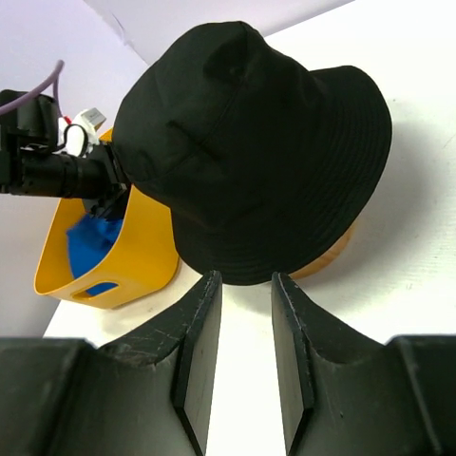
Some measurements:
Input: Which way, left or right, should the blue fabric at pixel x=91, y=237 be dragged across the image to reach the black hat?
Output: Right.
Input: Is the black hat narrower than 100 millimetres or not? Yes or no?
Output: No.
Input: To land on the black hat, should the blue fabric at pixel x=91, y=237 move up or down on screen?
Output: Up.
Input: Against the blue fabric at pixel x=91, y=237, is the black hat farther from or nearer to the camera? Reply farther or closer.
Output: Closer.
